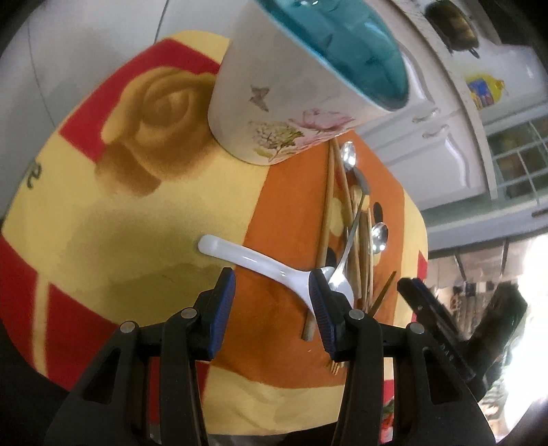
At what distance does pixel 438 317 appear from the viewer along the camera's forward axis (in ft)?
0.442

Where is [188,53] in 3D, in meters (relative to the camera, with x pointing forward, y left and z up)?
(0.156, 0.087, 0.181)

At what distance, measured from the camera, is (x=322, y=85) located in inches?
3.05

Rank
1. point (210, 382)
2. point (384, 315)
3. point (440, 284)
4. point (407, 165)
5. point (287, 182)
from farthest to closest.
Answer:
point (440, 284), point (407, 165), point (384, 315), point (287, 182), point (210, 382)

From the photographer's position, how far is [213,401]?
114mm

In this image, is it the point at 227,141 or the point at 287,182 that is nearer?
the point at 227,141

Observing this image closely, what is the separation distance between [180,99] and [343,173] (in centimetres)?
18.1

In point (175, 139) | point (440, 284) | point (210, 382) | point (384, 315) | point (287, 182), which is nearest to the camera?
point (210, 382)

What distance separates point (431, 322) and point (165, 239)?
0.754 ft

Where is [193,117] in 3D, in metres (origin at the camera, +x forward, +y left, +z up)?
(0.150, 0.064, 0.088)

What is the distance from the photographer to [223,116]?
0.131m

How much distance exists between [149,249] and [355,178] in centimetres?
23.3

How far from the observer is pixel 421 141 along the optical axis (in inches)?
21.31

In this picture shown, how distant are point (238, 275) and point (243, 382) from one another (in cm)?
8.7

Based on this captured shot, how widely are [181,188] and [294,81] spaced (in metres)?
0.101

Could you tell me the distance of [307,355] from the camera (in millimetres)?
164

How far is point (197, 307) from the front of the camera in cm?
8.3

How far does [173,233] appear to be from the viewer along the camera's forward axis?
0.129 metres

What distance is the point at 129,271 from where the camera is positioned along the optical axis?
109mm

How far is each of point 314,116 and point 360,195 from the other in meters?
0.170

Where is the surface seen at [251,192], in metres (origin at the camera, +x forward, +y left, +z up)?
(0.166, 0.016, 0.025)

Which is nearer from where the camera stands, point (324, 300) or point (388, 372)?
point (324, 300)

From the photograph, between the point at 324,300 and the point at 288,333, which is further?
the point at 288,333
